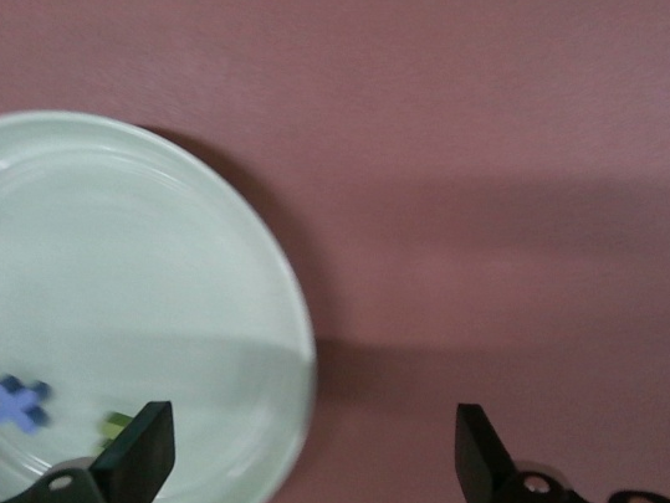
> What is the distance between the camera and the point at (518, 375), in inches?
~8.5 inches.
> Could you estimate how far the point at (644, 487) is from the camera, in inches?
~8.7 inches.
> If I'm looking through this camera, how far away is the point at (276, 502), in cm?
~23.7 centimetres.
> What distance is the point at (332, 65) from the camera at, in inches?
~7.7 inches.
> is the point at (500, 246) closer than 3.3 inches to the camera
No.
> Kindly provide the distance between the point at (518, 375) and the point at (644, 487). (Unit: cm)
~8.3 centimetres.
